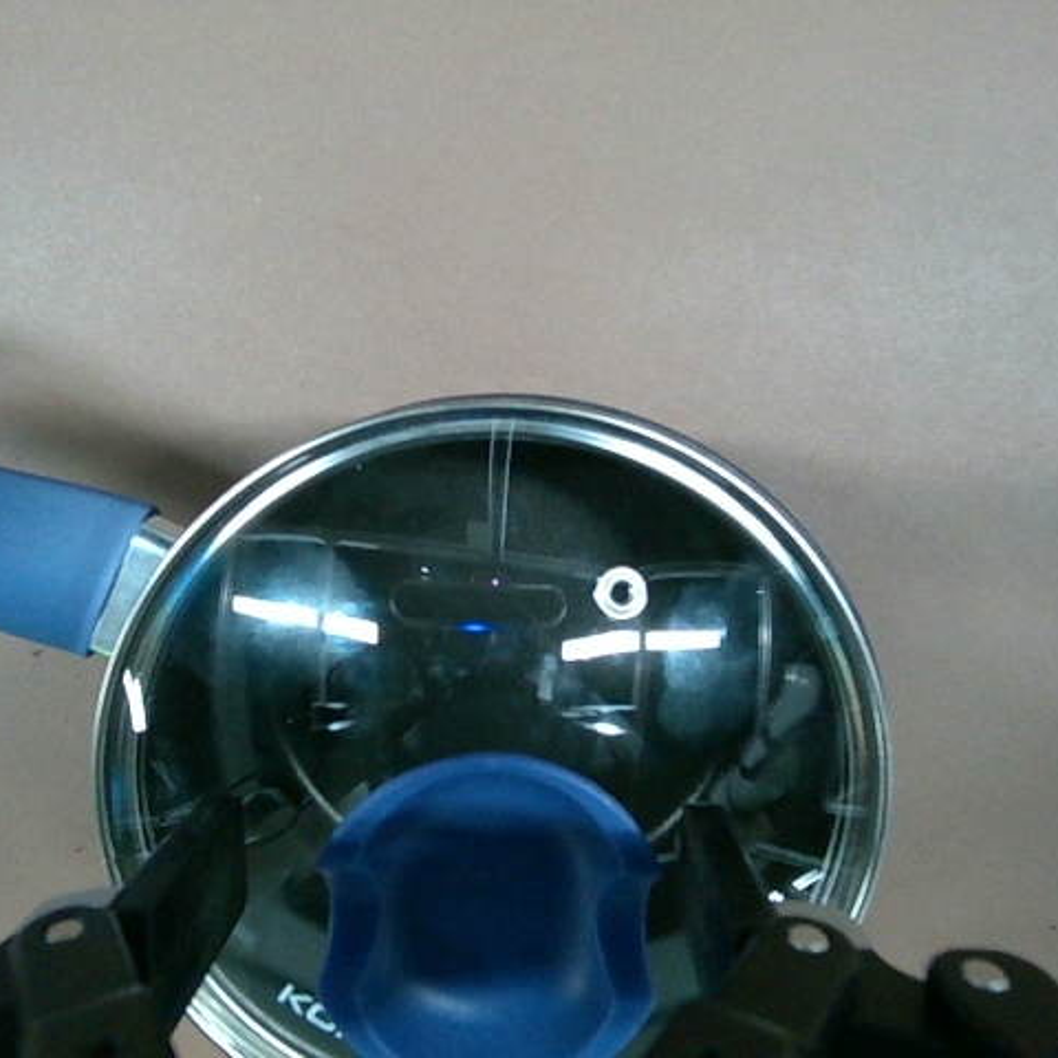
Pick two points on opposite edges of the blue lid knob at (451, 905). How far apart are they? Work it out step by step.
Real span ~ 5.2 cm
Opposite edges: (331, 905), (646, 905)
Apparent span = 646 - 331 = 315 px
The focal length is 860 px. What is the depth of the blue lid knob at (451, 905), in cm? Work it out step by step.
Depth = focal length * real span / apparent span = 860 * 5.2 / 315 = 14.2 cm
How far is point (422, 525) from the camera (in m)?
0.186
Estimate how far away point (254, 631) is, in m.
0.194
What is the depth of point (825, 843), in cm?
19.0
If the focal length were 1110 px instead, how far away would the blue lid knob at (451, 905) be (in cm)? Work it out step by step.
Depth = focal length * real span / apparent span = 1110 * 5.2 / 315 = 18.3 cm
